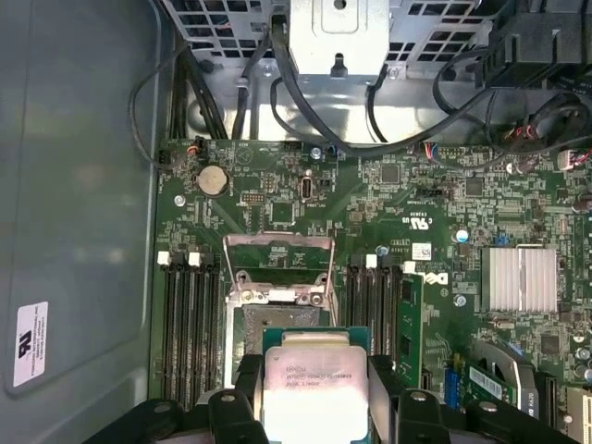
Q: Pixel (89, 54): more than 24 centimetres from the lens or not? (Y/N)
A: N.
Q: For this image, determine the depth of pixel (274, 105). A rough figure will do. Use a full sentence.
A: The z-distance from the camera to pixel (274, 105) is 26 centimetres.
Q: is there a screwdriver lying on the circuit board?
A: No, no screwdriver there.
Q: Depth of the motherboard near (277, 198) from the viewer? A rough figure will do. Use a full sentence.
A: The distance from the camera to the motherboard near (277, 198) is 26 centimetres.
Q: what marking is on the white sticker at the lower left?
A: It has a black UL-style certification mark with small lines of text next to it.
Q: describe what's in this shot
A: A gripper is holding a processor near an open CPU socket on a green server motherboard inside a metal chassis.
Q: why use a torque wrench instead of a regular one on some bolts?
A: It lets you tighten a bolt to a set torque so you don't over- or under-tighten it.
